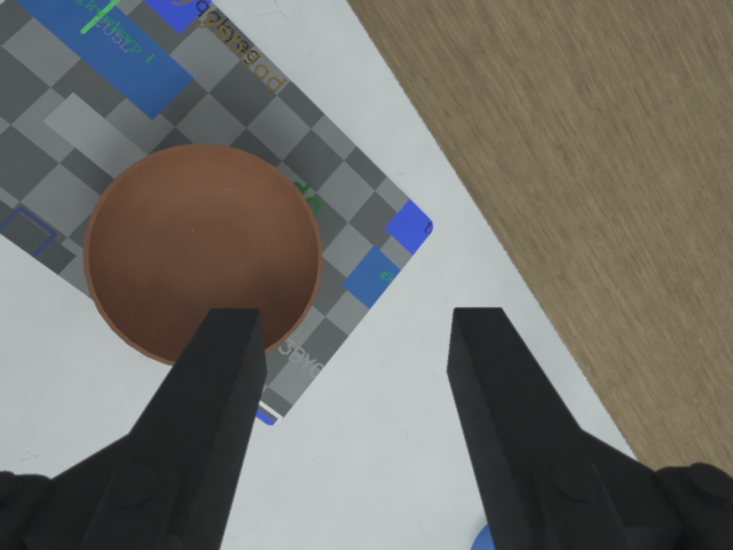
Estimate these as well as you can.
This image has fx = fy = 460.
The actual distance between the surface at [188, 134] and the bowl at [201, 248] is close to 8 cm.
Seen from the camera, the bowl at [201, 248] lies at a depth of 33 cm.
The surface at [726, 380] sits 188 cm from the camera.
Compared with the surface at [487, 269], the surface at [581, 62] is farther from the lens by 117 cm.
From the lens, the surface at [188, 134] is about 33 cm away.
The camera's distance to the surface at [560, 352] is greater than its distance to the surface at [215, 23] by 11 cm.
The distance between the lens and the surface at [403, 426] is 39 cm.
